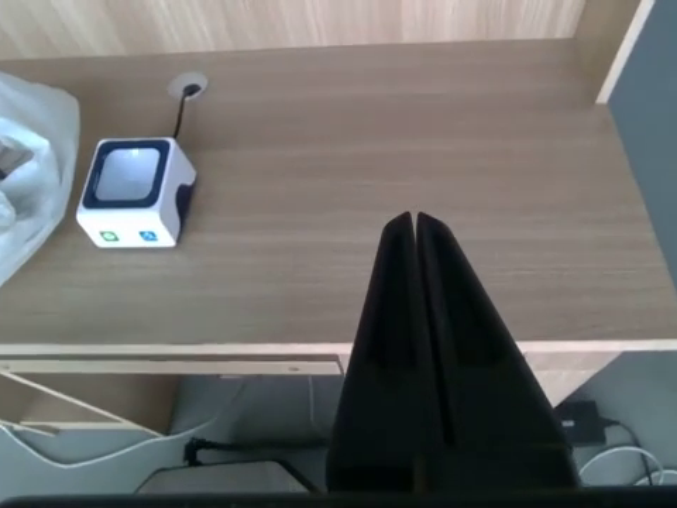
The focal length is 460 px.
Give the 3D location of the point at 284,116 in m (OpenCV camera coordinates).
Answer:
(-0.073, -0.188, 0.640)

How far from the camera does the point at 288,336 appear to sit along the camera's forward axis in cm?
47.0

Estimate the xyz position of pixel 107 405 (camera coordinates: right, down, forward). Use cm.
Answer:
(-44.6, 29.5, 93.3)

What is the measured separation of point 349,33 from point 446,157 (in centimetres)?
26.4

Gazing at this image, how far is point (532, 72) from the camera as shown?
2.094 ft

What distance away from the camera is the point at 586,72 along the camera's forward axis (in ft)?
2.020

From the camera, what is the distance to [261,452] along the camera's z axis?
1.085m

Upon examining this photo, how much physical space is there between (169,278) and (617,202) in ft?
1.692

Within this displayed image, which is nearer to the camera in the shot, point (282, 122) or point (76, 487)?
point (282, 122)

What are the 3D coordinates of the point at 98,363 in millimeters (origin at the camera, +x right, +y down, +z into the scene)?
(-298, 136, 600)

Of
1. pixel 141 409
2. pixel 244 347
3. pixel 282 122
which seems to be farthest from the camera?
pixel 141 409

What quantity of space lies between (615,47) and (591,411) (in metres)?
0.832

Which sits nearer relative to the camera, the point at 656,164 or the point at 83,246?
the point at 83,246

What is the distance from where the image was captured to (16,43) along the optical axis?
740 mm

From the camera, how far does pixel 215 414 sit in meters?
1.144

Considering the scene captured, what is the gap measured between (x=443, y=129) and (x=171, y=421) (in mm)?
956

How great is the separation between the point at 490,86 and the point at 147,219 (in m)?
0.475

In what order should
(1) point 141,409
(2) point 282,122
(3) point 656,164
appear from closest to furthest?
(2) point 282,122
(1) point 141,409
(3) point 656,164

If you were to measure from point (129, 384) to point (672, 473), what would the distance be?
121.2cm

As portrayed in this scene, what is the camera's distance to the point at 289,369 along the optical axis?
585 mm

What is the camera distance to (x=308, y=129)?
62.3 cm

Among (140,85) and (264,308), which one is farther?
(140,85)

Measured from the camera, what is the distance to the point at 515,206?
1.720 feet
